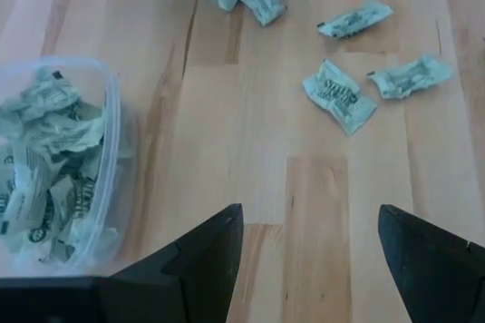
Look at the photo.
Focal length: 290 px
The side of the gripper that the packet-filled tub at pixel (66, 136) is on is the left.
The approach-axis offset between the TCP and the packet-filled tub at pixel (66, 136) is 7.9 cm.
